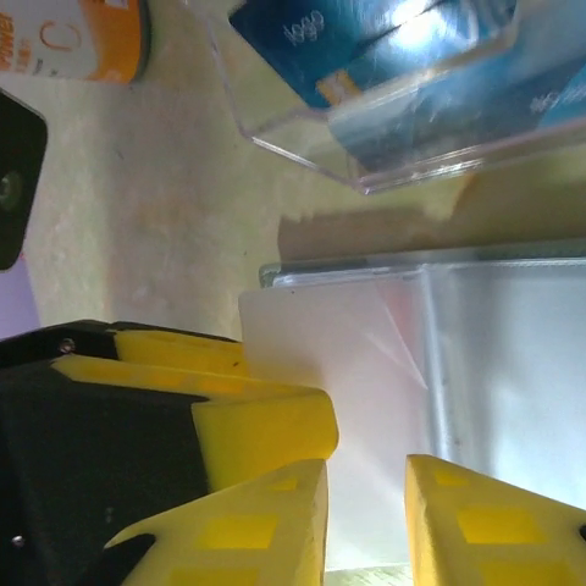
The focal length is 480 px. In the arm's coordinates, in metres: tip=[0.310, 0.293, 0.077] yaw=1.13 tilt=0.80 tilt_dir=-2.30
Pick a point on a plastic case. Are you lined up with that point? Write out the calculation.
Plastic case: pixel (551, 73)
Spot straight below the gripper: (510, 388)
Error right in the picture ≈ 0.012 m
Error up in the picture ≈ 0.077 m
Picture right, in the arm's axes = (cos(yaw), sin(yaw)) = (cos(1.13), sin(1.13)) = (0.427, 0.904)
Picture up, in the arm's axes = (-sin(yaw), cos(yaw)) = (-0.904, 0.427)
Move = error right · picture right + error up · picture up = 0.012 · (0.427, 0.904) + 0.077 · (-0.904, 0.427) = (-0.064, 0.044) m
Goal = tip + move = (0.310, 0.293) + (-0.064, 0.044) = (0.246, 0.337) m
Length of the move = √((-0.064)² + 0.044²) = 0.078 m
Lined up (within 0.02 m)? 0.078 ≥ 0.02, so no
